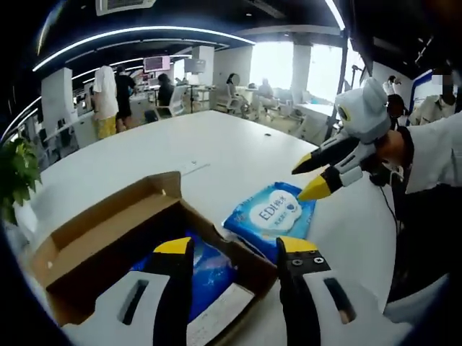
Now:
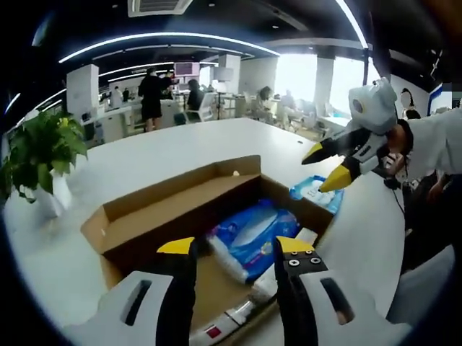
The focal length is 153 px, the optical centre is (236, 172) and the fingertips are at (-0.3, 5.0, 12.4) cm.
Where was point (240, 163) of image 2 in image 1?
[165, 179]
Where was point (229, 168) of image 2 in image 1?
[160, 185]
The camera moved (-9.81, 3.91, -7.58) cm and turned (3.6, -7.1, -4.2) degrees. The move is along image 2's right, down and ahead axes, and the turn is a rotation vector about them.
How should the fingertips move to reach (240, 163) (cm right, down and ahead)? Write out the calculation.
Same point in image 1: (165, 179)
Lens distortion: too large to triangulate
Depth by eye ≈ 32.7 cm
Right of the camera = (x - centre x) × depth / focal length = (240 - 236) × 32.7 / 153 = 0.9 cm
Down from the camera = (y - centre y) × depth / focal length = (163 - 172) × 32.7 / 153 = -1.9 cm
Offset = (right, down, depth) - fingertips = (0.9, -1.9, 32.7) - (-0.3, 5.0, 12.4) = (1.2, -6.9, 20.3) cm
If I closed now, would that point be between the fingertips? no
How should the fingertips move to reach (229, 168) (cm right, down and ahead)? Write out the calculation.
Same point in image 1: (160, 185)
Lens distortion: too large to triangulate
Depth by eye ≈ 35.5 cm
Right of the camera = (x - centre x) × depth / focal length = (229 - 236) × 35.5 / 153 = -1.6 cm
Down from the camera = (y - centre y) × depth / focal length = (168 - 172) × 35.5 / 153 = -0.9 cm
Offset = (right, down, depth) - fingertips = (-1.6, -0.9, 35.5) - (-0.3, 5.0, 12.4) = (-1.3, -5.9, 23.1) cm
If I closed now, would that point be between the fingertips? no
